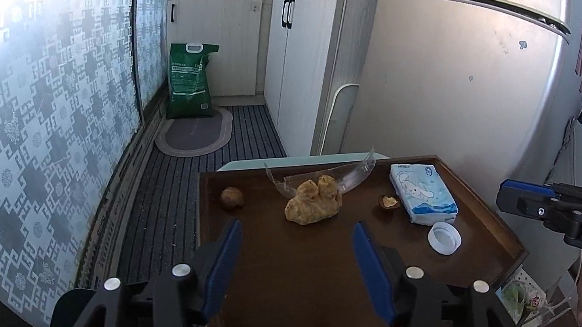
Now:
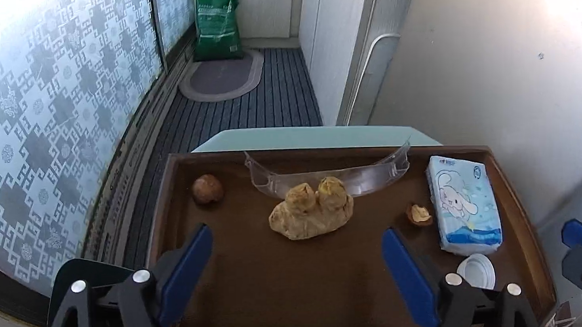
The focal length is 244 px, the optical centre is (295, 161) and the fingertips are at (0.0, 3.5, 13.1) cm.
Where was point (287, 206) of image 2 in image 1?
[298, 197]
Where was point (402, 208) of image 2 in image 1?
[376, 201]
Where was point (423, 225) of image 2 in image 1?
[393, 208]
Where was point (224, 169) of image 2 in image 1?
[244, 182]
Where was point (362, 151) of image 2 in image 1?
[341, 165]
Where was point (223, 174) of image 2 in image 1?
[242, 187]
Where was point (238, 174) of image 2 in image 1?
[254, 186]
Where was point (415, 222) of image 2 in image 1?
[387, 208]
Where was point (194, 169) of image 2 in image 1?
[220, 183]
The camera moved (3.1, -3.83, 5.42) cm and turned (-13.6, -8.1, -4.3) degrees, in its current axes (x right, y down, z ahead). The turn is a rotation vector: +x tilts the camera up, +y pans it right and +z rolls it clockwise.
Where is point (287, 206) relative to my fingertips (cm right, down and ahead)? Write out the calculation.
Same point in image 1: (298, 197)
Lens distortion: small
Without the rotation = (298, 197) rotated by (13.6, 8.1, 4.3) degrees = (332, 140)
Parallax in y = 140 - 206 = -66 px
Pixels from centre = 140 - 161 = -21 px
Depth = (focal length * move down - pixels from centre * move ahead) / parallax = (244 * (-3.83) - (-21) * 5.42) / (-66) = (-934.52 - (-113.82)) / (-66) = -820.7 / (-66) = 12.4 cm
Right of the camera = (x - centre x) * depth / focal length = (287 - 295) * 12.4 / 244 = -0.4 cm
Down from the camera = (y - centre y) * depth / focal length = (206 - 161) * 12.4 / 244 = 2.3 cm
From the fingertips = (right, down, depth) - fingertips = (-0.4, 2.3, 12.4) - (0.0, 3.5, 13.1) = (-0.4, -1.2, -0.7) cm
Between the fingers? maybe
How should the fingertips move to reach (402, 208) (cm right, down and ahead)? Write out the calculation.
Same point in image 1: (376, 201)
Lens distortion: small
Without the rotation = (376, 201) rotated by (13.6, 8.1, 4.3) degrees = (414, 151)
Parallax in y = 151 - 208 = -57 px
Pixels from centre = 151 - 161 = -10 px
Depth = (focal length * move down - pixels from centre * move ahead) / parallax = (244 * (-3.83) - (-10) * 5.42) / (-57) = (-934.52 - (-54.2)) / (-57) = -880.32 / (-57) = 15.4 cm
Right of the camera ~ 7.4 cm
Down from the camera ~ 3.3 cm
From the fingertips = (right, down, depth) - fingertips = (7.4, 3.3, 15.4) - (0.0, 3.5, 13.1) = (7.4, -0.2, 2.3) cm
Between the fingers? no
